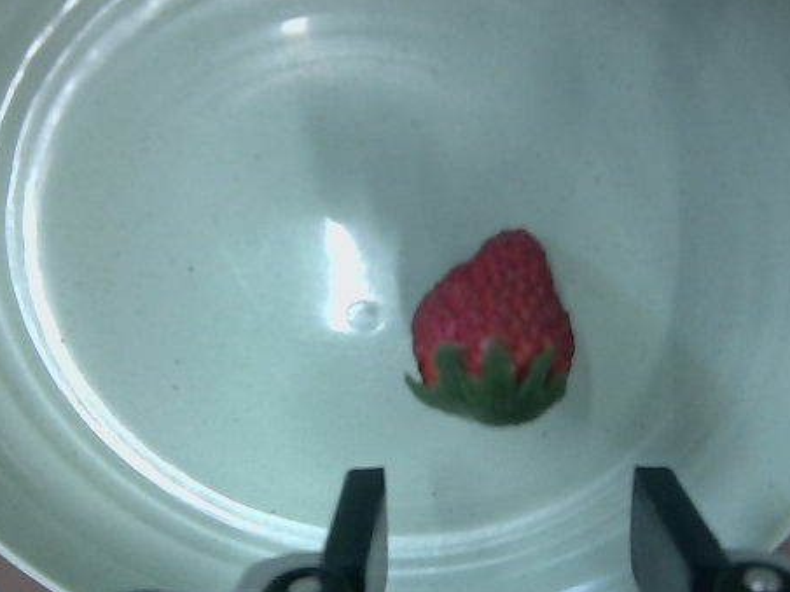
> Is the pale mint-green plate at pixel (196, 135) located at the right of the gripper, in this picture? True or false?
false
